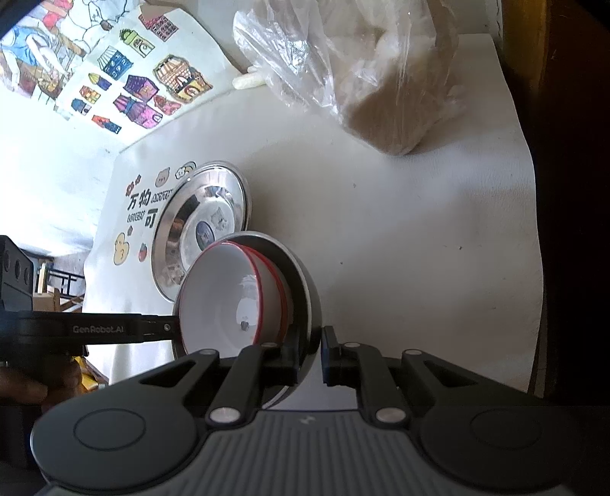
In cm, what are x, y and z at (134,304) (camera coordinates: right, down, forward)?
(-26.7, 5.9, 36.9)

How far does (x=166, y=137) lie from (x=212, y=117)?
0.127 metres

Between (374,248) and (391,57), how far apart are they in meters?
0.149

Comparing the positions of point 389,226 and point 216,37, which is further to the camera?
point 216,37

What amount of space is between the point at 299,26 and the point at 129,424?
0.239m

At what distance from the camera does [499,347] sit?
160 millimetres

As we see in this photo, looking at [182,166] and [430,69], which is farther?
[182,166]

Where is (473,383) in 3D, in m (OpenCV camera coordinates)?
(0.045, 0.033, 0.064)

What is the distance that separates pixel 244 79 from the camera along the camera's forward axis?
0.332 m

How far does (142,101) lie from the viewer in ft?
1.262

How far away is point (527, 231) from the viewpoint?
16.2 centimetres

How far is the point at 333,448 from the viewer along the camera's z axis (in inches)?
1.81

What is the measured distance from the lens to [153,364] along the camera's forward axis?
32.0 cm

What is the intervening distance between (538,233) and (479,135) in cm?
9.7

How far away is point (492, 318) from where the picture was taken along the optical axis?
6.56 inches

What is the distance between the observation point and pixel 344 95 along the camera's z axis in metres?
0.171

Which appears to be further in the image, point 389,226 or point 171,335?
point 389,226

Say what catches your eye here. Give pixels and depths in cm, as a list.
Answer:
- white bowls [225,297]: 17.6 cm
